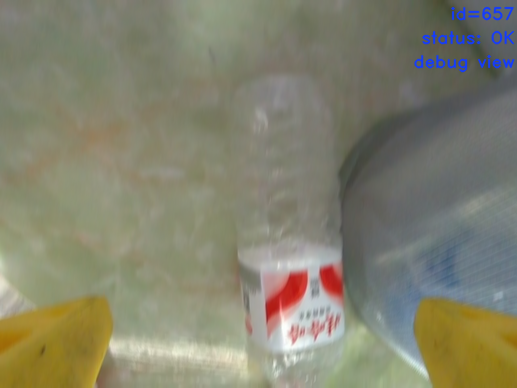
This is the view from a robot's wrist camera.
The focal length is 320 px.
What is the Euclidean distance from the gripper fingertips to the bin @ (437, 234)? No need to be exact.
about 11 cm
